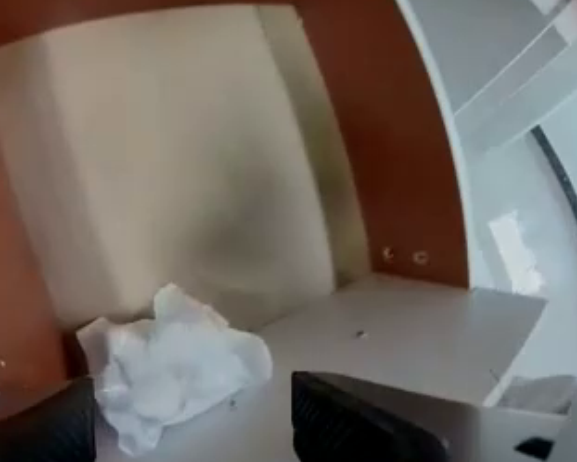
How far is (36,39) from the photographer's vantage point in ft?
0.41

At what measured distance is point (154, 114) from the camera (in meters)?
0.18

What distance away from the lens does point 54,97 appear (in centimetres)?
13.7

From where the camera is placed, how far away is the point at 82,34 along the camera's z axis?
145 mm

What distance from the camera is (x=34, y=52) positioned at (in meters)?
0.12

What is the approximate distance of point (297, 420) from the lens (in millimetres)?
79

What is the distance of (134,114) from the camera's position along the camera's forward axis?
17.1 centimetres
